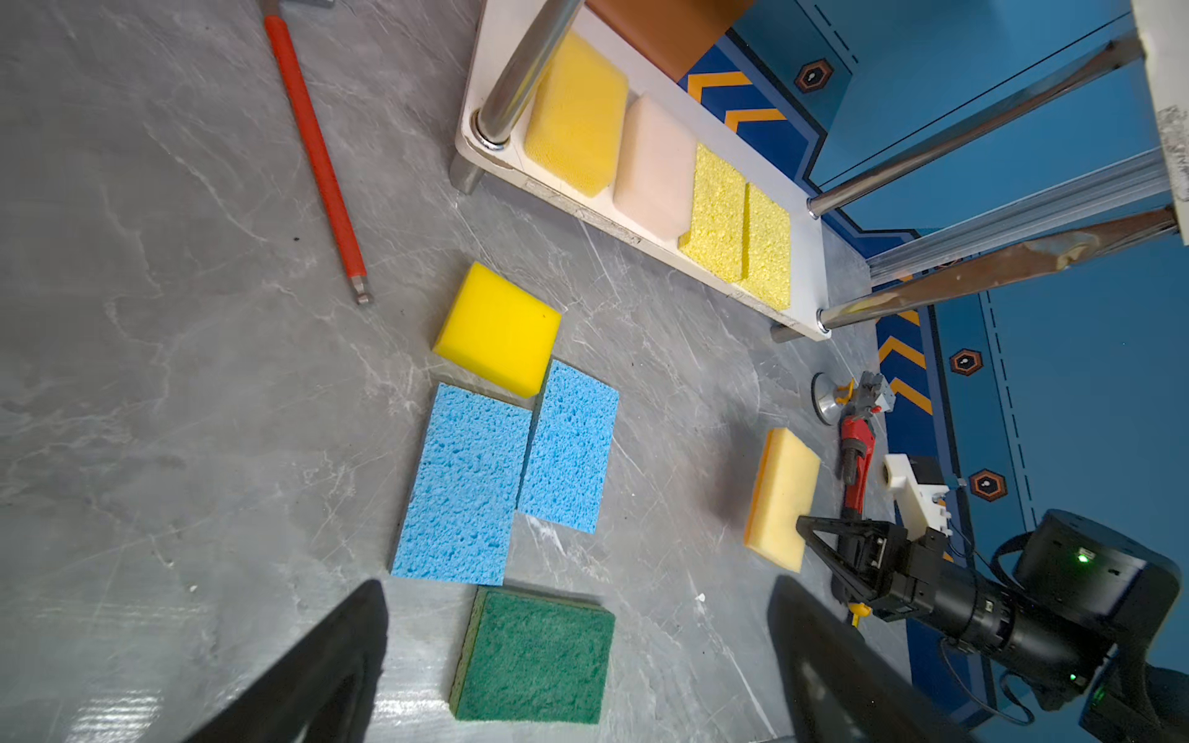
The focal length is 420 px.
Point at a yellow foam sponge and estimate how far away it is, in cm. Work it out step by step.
Location: (497, 336)
Endpoints: (452, 306), (550, 354)
Apparent span = √((550 - 452)² + (354 - 306)²) = 109 px
Actual span ≈ 8.3 cm
Distance = focal length · actual span / apparent span = 420 · 8.3 / 109 = 32.0 cm
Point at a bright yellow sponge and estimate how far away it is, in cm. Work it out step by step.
Location: (765, 220)
Endpoints: (764, 301), (769, 198)
Apparent span = √((769 - 764)² + (301 - 198)²) = 103 px
Actual span ≈ 12.2 cm
Distance = focal length · actual span / apparent span = 420 · 12.2 / 103 = 49.7 cm
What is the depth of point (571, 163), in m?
0.319
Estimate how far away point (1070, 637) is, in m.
0.319
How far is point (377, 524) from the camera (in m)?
0.274
